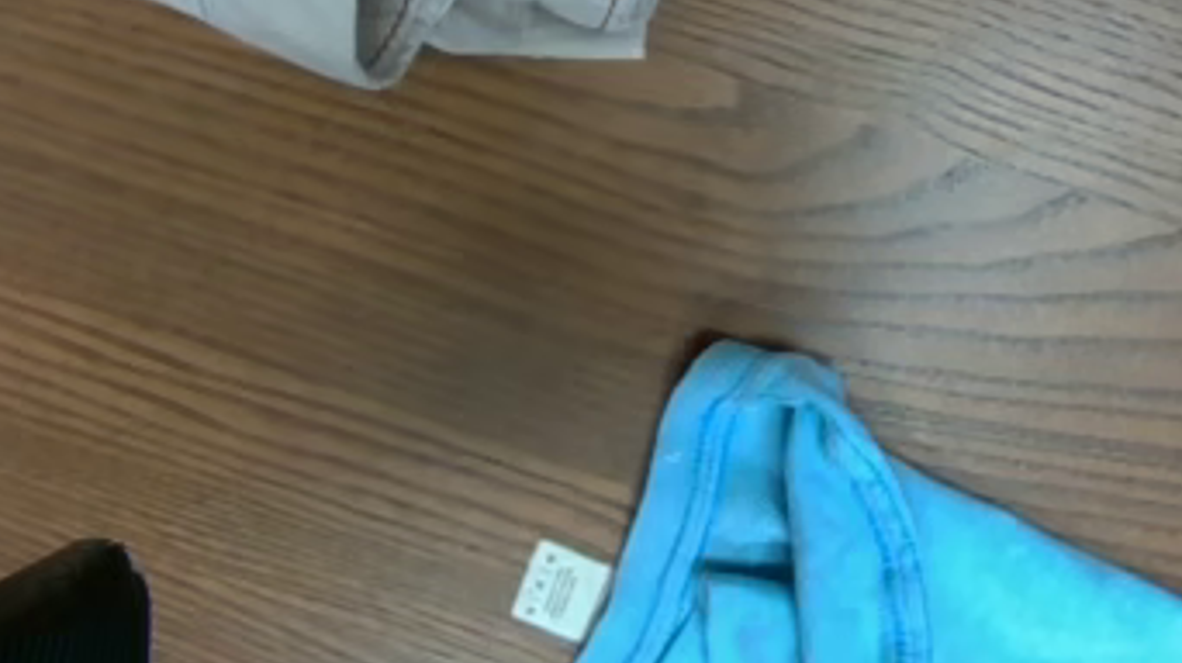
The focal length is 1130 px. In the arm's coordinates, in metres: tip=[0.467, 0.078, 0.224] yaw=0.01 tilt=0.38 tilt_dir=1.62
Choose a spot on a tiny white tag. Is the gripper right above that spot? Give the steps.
Tiny white tag: pixel (565, 581)
Spot straight below the gripper: (699, 266)
Gap right in the picture ~ -0.039 m
Gap up in the picture ~ -0.095 m
Picture right, in the arm's axes = (cos(yaw), sin(yaw)) = (cos(0.01), sin(0.01)) = (1.000, 0.010)
Picture up, in the arm's axes = (-sin(yaw), cos(yaw)) = (-0.010, 1.000)
Move = gap right * picture right + gap up * picture up = -0.039 * (1.000, 0.010) + (-0.095) * (-0.010, 1.000) = (-0.038, -0.095) m
New position = tip + move = (0.467, 0.078) + (-0.038, -0.095) = (0.429, -0.017) m
Length of the move = sqrt((-0.038)**2 + (-0.095)**2) = 0.102 m
Lined up (within 0.02 m)? 0.102 >= 0.02, so no
